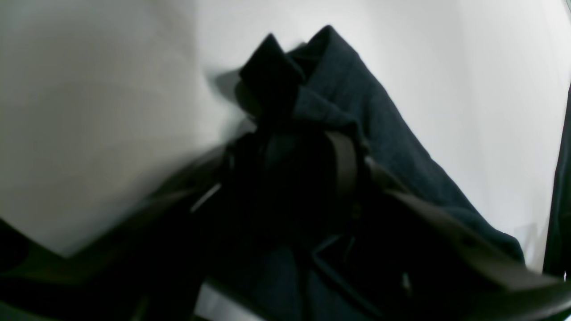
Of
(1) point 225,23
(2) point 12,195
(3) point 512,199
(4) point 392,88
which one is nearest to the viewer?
(2) point 12,195

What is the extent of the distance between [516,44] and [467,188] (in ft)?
0.53

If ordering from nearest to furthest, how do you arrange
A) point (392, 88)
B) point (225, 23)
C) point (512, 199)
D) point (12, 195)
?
point (12, 195), point (225, 23), point (392, 88), point (512, 199)

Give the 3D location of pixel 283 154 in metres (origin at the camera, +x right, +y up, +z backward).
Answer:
(-0.003, 0.004, -0.105)

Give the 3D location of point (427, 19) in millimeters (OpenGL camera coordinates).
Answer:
(100, 104, -175)

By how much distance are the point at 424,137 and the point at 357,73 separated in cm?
8.2

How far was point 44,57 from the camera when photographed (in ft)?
0.27

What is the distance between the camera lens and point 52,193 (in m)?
0.09

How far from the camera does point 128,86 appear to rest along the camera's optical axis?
0.310 feet

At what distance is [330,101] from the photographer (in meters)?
0.12

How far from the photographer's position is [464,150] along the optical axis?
0.20 metres

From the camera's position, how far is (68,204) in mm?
87

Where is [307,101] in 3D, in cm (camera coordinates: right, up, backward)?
(0.7, 2.7, -10.7)

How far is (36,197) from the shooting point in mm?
83

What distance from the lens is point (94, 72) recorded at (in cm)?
9.0

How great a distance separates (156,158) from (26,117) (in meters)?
0.04

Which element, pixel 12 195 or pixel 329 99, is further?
pixel 329 99

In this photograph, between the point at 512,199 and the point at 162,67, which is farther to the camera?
the point at 512,199

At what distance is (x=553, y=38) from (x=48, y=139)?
460mm

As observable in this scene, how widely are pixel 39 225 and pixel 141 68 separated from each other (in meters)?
0.07

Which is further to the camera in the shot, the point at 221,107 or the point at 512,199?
the point at 512,199

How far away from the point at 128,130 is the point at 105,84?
0.062 ft

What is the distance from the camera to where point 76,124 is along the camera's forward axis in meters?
0.09
